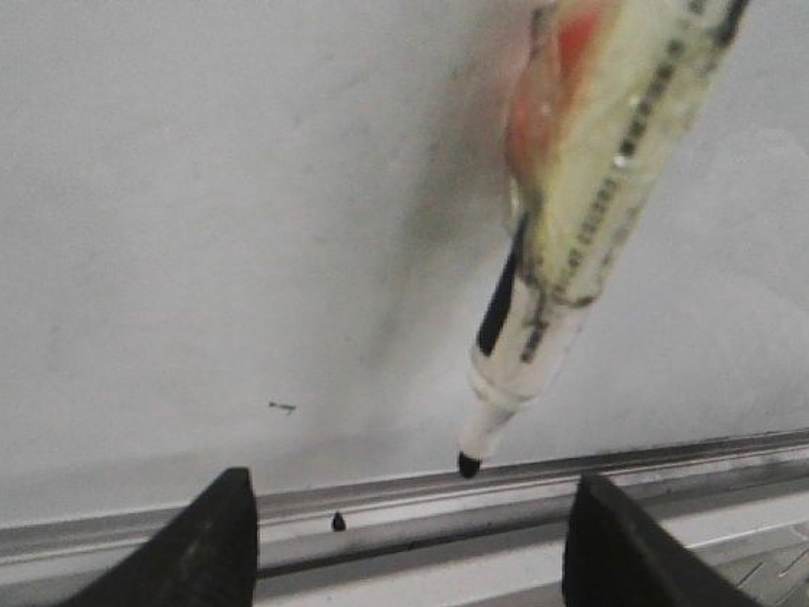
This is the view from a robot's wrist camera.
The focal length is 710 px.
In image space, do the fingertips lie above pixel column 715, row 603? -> Yes
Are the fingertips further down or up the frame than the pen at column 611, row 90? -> Down
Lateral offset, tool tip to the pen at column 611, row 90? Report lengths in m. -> Right: 0.022 m
